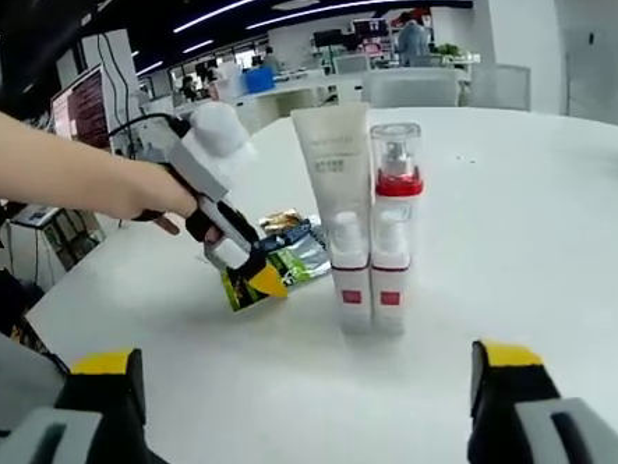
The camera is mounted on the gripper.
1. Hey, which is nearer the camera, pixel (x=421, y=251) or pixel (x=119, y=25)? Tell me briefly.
The nearer one is pixel (x=421, y=251).
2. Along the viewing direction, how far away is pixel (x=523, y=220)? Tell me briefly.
Depth: 33.1 cm.
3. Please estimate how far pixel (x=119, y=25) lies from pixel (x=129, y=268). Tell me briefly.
About 516.4 cm.
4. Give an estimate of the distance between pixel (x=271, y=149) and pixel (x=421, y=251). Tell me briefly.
Looks like 58.5 cm.
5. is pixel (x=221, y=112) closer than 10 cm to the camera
No
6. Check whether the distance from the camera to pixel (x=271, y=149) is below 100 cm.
Yes
